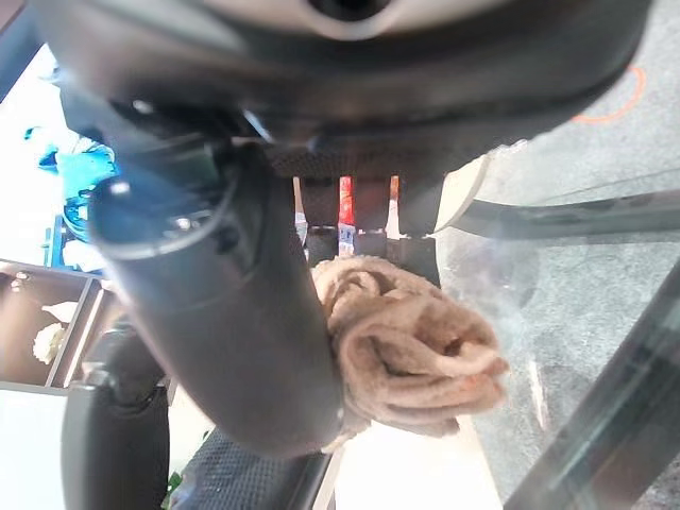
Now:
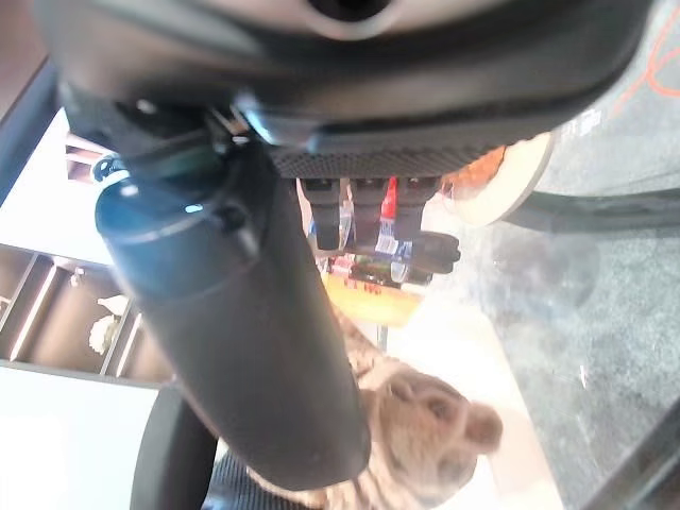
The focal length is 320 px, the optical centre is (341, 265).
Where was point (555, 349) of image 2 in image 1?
[501, 346]
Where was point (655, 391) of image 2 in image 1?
[587, 383]
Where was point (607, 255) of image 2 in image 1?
[545, 260]
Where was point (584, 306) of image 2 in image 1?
[527, 307]
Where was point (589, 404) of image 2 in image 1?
[532, 396]
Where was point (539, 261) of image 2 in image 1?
[488, 266]
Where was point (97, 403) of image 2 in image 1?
[41, 417]
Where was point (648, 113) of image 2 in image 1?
[581, 131]
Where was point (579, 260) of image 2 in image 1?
[522, 265]
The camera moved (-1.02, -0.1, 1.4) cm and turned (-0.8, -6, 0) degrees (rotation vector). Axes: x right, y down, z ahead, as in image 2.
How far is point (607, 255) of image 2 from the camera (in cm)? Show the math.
Match in image 1: (545, 260)
Lens distortion: small
Corrected for the turn = (545, 260) rotated by (0.8, 6, 0) degrees = (596, 255)
Parallax in x = 596 - 607 = -11 px
Pixels from centre = 596 - 341 = 255 px
Depth = (focal length × move right - pixels from centre × move ahead) / parallax = (320 × (-1.02) - 255 × 1.4) / (-11) = (-326.4 - 357) / (-11) = -683.4 / (-11) = 62.1 cm
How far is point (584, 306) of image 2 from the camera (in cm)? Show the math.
Match in image 1: (527, 307)
Lens distortion: small
Corrected for the turn = (527, 307) rotated by (0.8, 6, 0) degrees = (575, 305)
Parallax in x = 575 - 584 = -9 px, too small to triangulate
Estimated depth ≈ 64.6 cm
